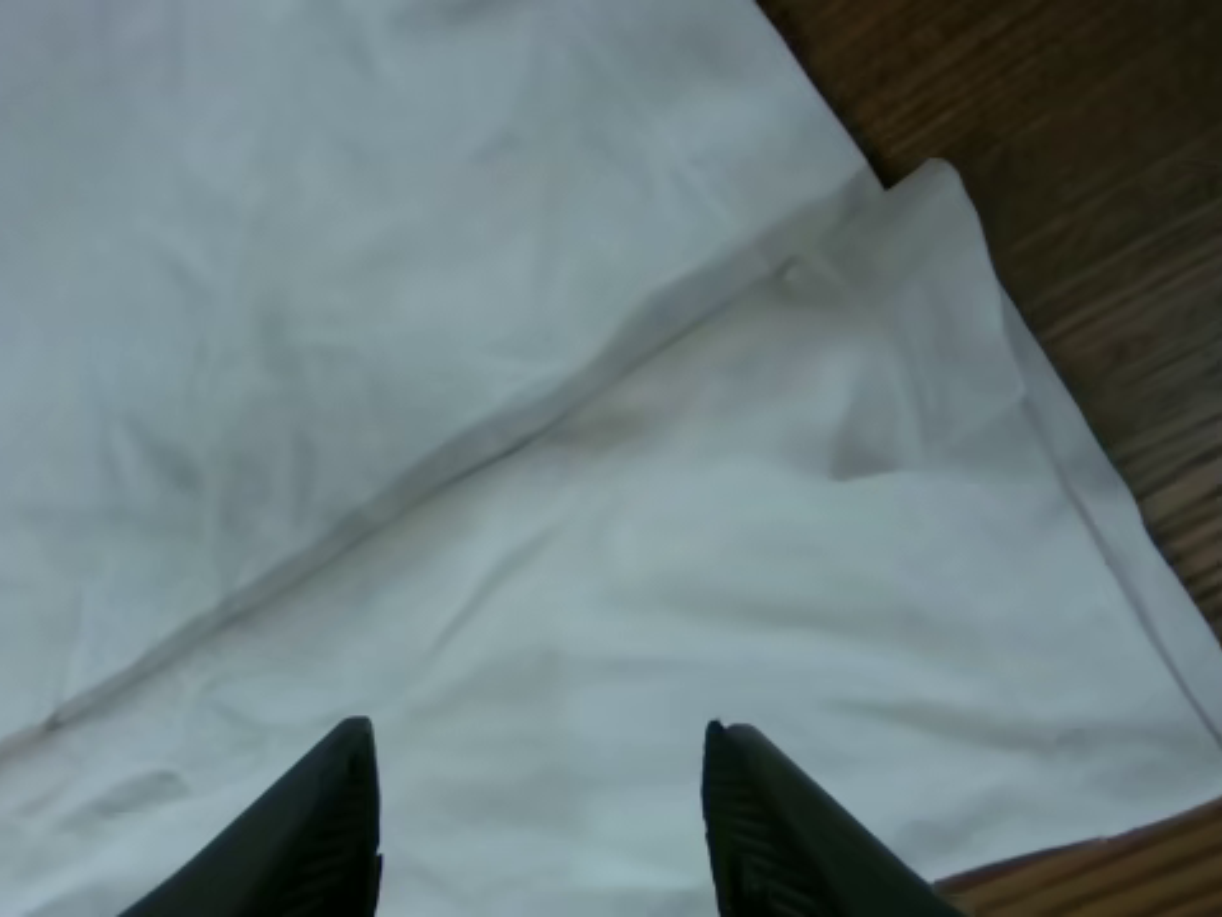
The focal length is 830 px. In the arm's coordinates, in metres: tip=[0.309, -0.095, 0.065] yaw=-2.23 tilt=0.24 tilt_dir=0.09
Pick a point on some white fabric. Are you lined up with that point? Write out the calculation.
White fabric: at (207, 263)
Spot straight below the gripper: (623, 532)
Error right in the image: about -0.087 m
Error up in the image: about 0.052 m
Image right, in the arm's axes = (cos(yaw), sin(yaw)) = (cos(-2.23), sin(-2.23)) = (-0.612, -0.790)
Image up, in the arm's axes = (-sin(yaw), cos(yaw)) = (0.790, -0.612)
Move = error right * image right + error up * image up = -0.087 * (-0.612, -0.790) + 0.052 * (0.790, -0.612) = (0.094, 0.037) m
New position = tip + move = (0.309, -0.095) + (0.094, 0.037) = (0.403, -0.058) m
Distance to move = sqrt(0.094^2 + 0.037^2) = 0.101 m
Lined up (within 0.02 m)? 0.101 >= 0.02, so no
